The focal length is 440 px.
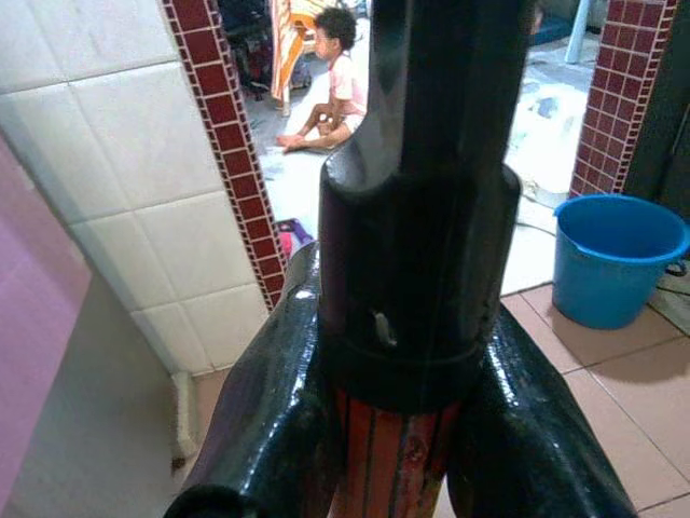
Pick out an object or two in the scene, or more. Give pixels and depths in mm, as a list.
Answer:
- black-capped red handle [395,458]: 65 mm

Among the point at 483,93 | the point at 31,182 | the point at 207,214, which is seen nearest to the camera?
the point at 483,93

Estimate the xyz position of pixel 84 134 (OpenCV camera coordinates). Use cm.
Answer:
(-45.3, -20.8, 75.5)

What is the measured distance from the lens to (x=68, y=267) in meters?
0.705

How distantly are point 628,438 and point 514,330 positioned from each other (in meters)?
1.046

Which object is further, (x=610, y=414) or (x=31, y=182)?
(x=610, y=414)

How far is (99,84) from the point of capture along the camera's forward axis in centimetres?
71.5

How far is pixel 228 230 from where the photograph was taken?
920 mm

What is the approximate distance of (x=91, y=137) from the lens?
76.0cm

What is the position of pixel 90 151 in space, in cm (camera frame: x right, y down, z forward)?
(-45.5, -18.2, 77.4)

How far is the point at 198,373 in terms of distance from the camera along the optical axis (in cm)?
114.3

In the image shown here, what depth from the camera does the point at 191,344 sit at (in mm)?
1081

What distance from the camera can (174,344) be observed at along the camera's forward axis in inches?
42.09

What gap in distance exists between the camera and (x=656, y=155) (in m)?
1.109

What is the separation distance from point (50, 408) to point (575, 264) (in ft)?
3.388

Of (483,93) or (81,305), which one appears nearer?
(483,93)

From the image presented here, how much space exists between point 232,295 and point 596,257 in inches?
32.07

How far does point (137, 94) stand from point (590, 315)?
1.096 m
